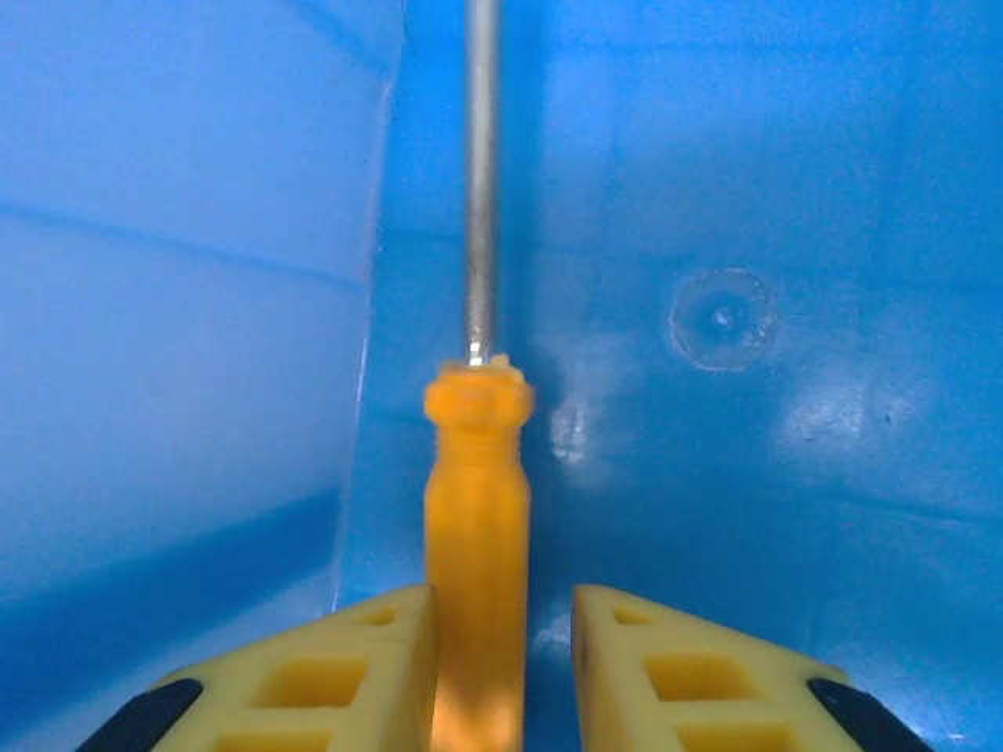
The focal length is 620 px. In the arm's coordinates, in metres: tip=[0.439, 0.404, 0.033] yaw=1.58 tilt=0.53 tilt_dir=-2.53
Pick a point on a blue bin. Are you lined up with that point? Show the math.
Blue bin: pixel (753, 188)
Going straight down, the gripper lands at: (505, 615)
Gap right in the image: about 0.036 m
Gap up in the image: about 0.066 m
Image right, in the arm's axes = (cos(yaw), sin(yaw)) = (cos(1.58), sin(1.58)) = (-0.009, 1.000)
Image up, in the arm's axes = (-sin(yaw), cos(yaw)) = (-1.000, -0.009)
Move = gap right * image right + gap up * image up = 0.036 * (-0.009, 1.000) + 0.066 * (-1.000, -0.009) = (-0.066, 0.035) m
Goal = tip + move = (0.439, 0.404) + (-0.066, 0.035) = (0.373, 0.439) m
Distance to move = sqrt((-0.066)^2 + 0.035^2) = 0.075 m
Lined up (within 0.02 m)? 0.075 >= 0.02, so no
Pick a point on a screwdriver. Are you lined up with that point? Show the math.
Screwdriver: pixel (474, 502)
Going straight down, the gripper lands at: (505, 615)
Gap right in the image: about -0.002 m
Gap up in the image: about 0.019 m
Image right, in the arm's axes = (cos(yaw), sin(yaw)) = (cos(1.58), sin(1.58)) = (-0.009, 1.000)
Image up, in the arm's axes = (-sin(yaw), cos(yaw)) = (-1.000, -0.009)
Move = gap right * image right + gap up * image up = -0.002 * (-0.009, 1.000) + 0.019 * (-1.000, -0.009) = (-0.019, -0.002) m
Goal = tip + move = (0.439, 0.404) + (-0.019, -0.002) = (0.420, 0.402) m
Distance to move = sqrt((-0.019)^2 + (-0.002)^2) = 0.019 m
Lined up (within 0.02 m)? 0.019 < 0.02, so yes
